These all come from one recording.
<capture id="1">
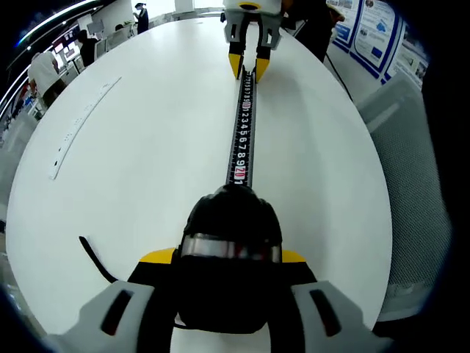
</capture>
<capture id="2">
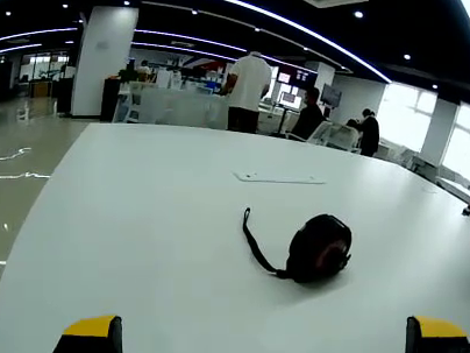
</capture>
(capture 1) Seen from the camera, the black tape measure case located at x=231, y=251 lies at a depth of 6.0 centimeters.
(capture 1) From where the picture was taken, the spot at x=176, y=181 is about 15.1 centimeters away.
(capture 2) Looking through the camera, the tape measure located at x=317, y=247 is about 27.2 centimeters away.
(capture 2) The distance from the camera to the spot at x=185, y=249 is 31.4 centimeters.
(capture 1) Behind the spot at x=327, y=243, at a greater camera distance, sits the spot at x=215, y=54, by 17.1 centimeters.
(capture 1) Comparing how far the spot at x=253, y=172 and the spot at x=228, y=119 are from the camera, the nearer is the spot at x=253, y=172.
